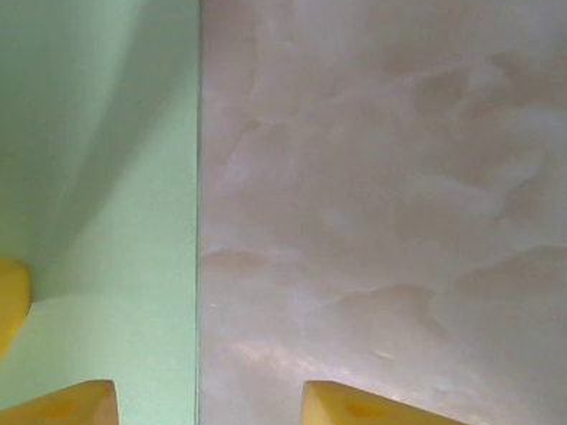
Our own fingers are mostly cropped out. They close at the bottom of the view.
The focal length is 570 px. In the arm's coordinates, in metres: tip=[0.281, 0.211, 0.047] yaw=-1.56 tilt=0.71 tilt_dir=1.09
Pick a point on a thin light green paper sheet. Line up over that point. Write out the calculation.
Thin light green paper sheet: at (61, 53)
Spot straight below the gripper: (313, 339)
Error right in the picture ≈ -0.077 m
Error up in the picture ≈ 0.066 m
Picture right, in the arm's axes = (cos(yaw), sin(yaw)) = (cos(-1.56), sin(-1.56)) = (0.011, -1.000)
Picture up, in the arm's axes = (-sin(yaw), cos(yaw)) = (1.000, 0.011)
Move = error right × picture right + error up × picture up = -0.077 × (0.011, -1.000) + 0.066 × (1.000, 0.011) = (0.065, 0.078) m
Goal = tip + move = (0.281, 0.211) + (0.065, 0.078) = (0.346, 0.289) m
Distance to move = √(0.065² + 0.078²) = 0.102 m
Already lined up (within 0.02 m)? 0.102 ≥ 0.02, so no
